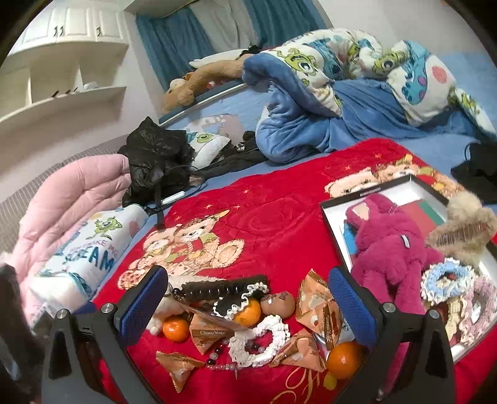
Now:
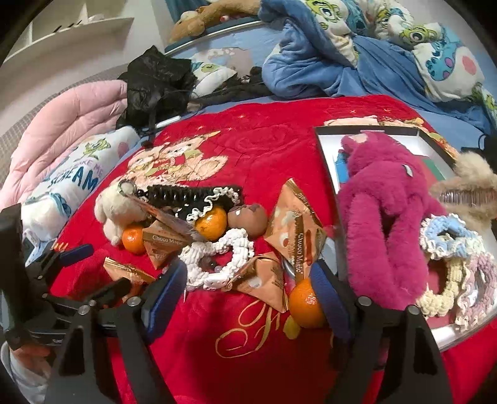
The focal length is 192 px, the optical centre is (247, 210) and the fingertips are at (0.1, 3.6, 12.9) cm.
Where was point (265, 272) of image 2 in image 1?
[304, 348]
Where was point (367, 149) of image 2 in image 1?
[371, 228]
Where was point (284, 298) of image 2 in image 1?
[321, 361]
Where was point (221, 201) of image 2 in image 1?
[254, 294]
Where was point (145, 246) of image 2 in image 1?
[193, 339]
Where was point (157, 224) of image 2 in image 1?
[201, 320]
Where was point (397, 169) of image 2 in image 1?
[397, 244]
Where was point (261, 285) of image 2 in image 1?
[302, 357]
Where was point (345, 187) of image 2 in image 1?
[356, 265]
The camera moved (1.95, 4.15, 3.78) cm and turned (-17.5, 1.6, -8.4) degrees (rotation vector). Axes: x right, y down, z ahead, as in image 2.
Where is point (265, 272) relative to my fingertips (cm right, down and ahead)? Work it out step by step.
In image 1: (304, 348)
Lens distortion: too large to triangulate
Estimated depth ~ 13.3 cm
Right of the camera = (x - centre x) * depth / focal length = (265 - 247) * 13.3 / 192 = 1.2 cm
Down from the camera = (y - centre y) * depth / focal length = (272 - 210) * 13.3 / 192 = 4.3 cm
Offset = (right, down, depth) - fingertips = (1.2, 4.3, 13.3) - (0.1, 3.6, 12.9) = (1.1, 0.7, 0.4) cm
Between the fingers? yes
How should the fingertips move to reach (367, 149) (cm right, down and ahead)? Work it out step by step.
In image 1: (371, 228)
Lens distortion: too large to triangulate
Estimated depth ~ 15.2 cm
Right of the camera ~ 11.6 cm
Down from the camera ~ -5.9 cm
Offset = (right, down, depth) - fingertips = (11.6, -5.9, 15.2) - (0.1, 3.6, 12.9) = (11.5, -9.5, 2.3) cm
Between the fingers? no
